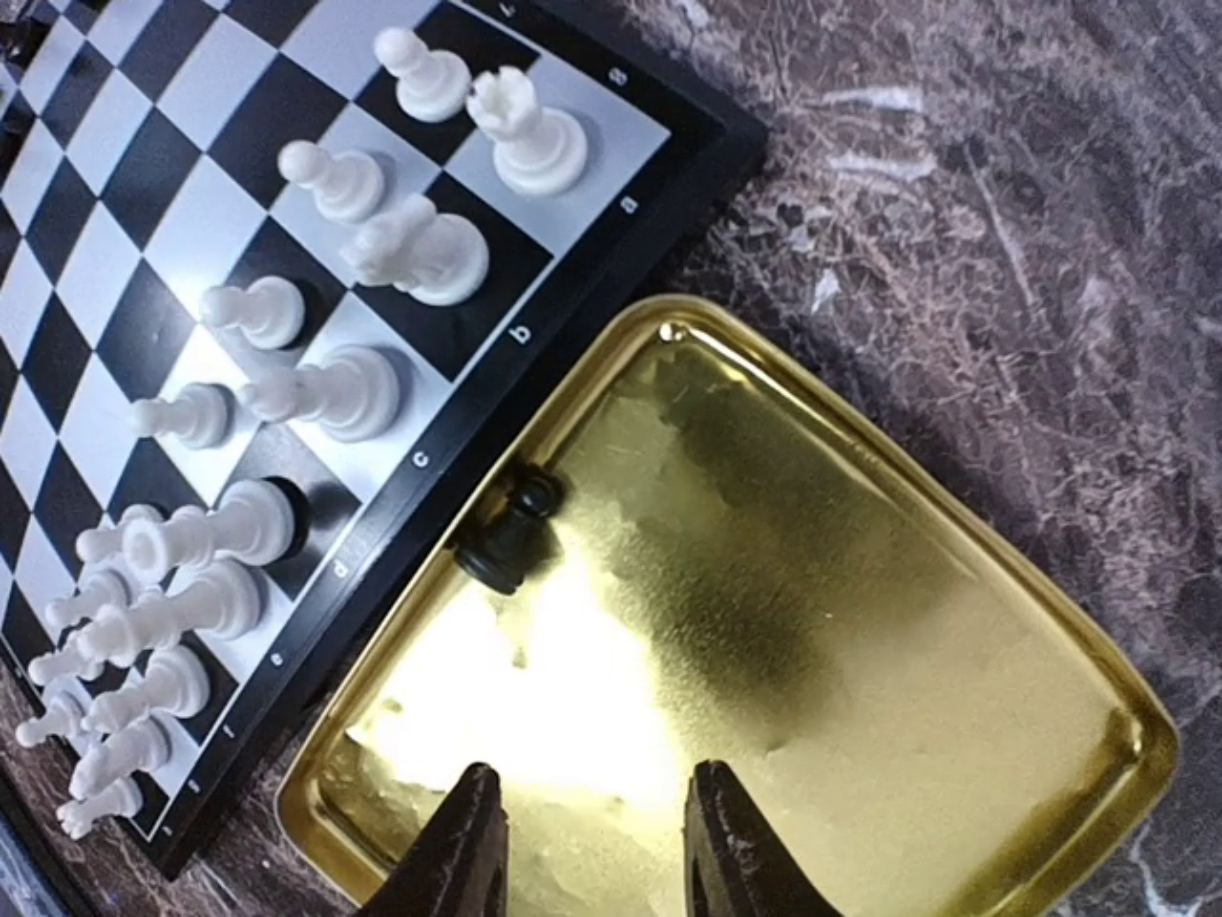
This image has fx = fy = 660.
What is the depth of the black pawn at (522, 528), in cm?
13.5
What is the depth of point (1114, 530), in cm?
11.6
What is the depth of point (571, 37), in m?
0.11
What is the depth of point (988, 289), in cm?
11.8
